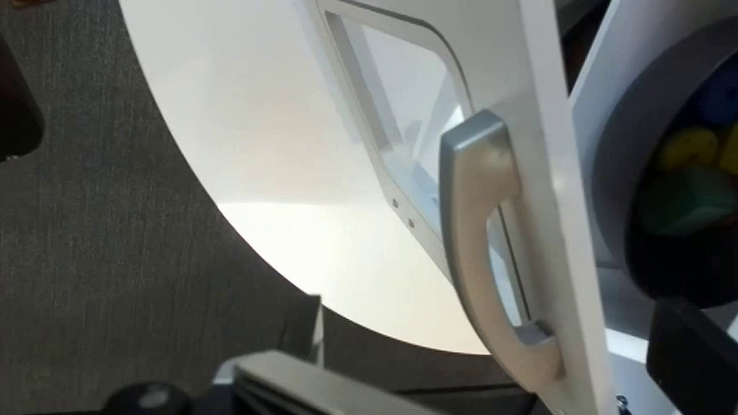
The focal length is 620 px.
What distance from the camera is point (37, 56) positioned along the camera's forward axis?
1.15 m

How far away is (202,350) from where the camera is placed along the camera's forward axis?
1.62 metres

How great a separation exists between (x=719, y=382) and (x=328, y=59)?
391 millimetres

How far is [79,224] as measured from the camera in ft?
4.40

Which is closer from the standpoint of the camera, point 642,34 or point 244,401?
point 244,401

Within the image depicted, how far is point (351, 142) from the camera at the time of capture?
0.55 metres

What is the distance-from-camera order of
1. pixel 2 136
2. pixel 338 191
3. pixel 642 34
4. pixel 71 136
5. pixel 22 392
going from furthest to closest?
pixel 22 392 → pixel 71 136 → pixel 338 191 → pixel 2 136 → pixel 642 34

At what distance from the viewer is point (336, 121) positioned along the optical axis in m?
0.53

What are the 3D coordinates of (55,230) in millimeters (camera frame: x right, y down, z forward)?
(-674, 51, 1332)

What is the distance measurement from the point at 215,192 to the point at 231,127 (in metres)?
0.06

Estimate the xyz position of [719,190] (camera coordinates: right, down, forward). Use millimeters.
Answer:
(188, -9, 330)

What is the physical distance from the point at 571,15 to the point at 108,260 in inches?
48.78

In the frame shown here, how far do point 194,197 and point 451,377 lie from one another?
39.19 inches

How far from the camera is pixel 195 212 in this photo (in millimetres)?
1412

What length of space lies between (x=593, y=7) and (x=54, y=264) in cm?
129.7

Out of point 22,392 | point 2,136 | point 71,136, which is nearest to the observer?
point 2,136

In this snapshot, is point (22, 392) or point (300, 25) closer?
point (300, 25)

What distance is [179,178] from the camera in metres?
1.35

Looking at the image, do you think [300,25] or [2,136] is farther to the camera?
[300,25]

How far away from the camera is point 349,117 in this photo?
53.7 cm

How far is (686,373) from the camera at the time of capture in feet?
0.45

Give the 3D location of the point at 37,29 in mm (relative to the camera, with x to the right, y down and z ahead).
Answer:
(-596, -319, 1125)

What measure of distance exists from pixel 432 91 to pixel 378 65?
3.04 inches
